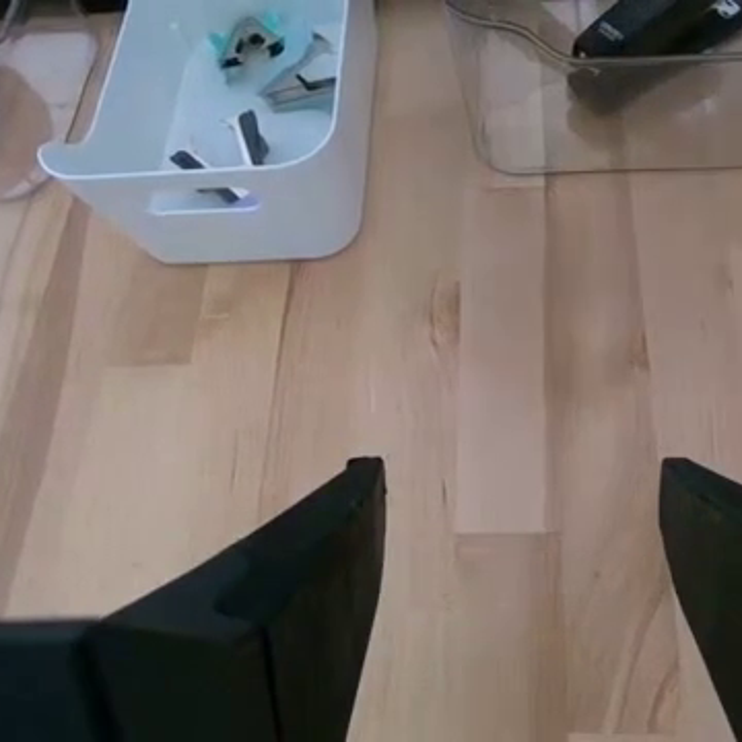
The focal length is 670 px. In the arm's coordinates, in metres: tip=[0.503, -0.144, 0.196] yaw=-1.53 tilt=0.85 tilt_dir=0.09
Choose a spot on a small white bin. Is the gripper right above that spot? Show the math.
Small white bin: pixel (170, 102)
Going straight down, the gripper lands at: (521, 645)
Gap right in the image: about -0.198 m
Gap up in the image: about 0.301 m
Image right, in the arm's axes = (cos(yaw), sin(yaw)) = (cos(-1.53), sin(-1.53)) = (0.041, -0.999)
Image up, in the arm's axes = (-sin(yaw), cos(yaw)) = (0.999, 0.041)
Move = gap right * image right + gap up * image up = -0.198 * (0.041, -0.999) + 0.301 * (0.999, 0.041) = (0.293, 0.210) m
Goal = tip + move = (0.503, -0.144) + (0.293, 0.210) = (0.796, 0.066) m
Distance to move = sqrt(0.293^2 + 0.210^2) = 0.360 m
Lined up (within 0.02 m)? 0.360 >= 0.02, so no
